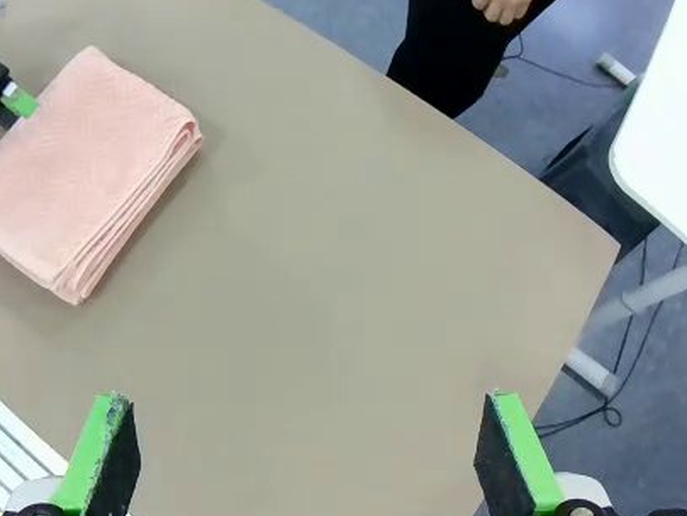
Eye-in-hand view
Operator: What's the distance between the towel @ <80, 172> and the table @ <351, 323>? Reply in plain English.
Robot: Roughly 33.9 centimetres in a straight line.
Operator: is the towel @ <80, 172> further away than 40 centimetres from cam
Robot: yes
Operator: Depth estimate for the table @ <351, 323>, please. Reply in plain English.
Robot: 66.8 centimetres, roughly.
